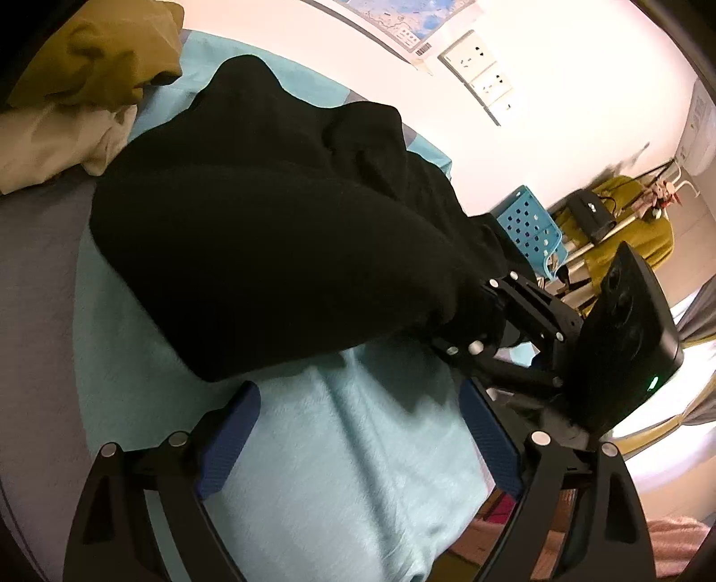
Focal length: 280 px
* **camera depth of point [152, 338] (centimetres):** 9.4
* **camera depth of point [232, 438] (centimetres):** 7.9
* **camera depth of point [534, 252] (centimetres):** 74.2
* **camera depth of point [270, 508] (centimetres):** 9.0
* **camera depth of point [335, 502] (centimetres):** 10.5
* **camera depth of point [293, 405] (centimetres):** 11.9
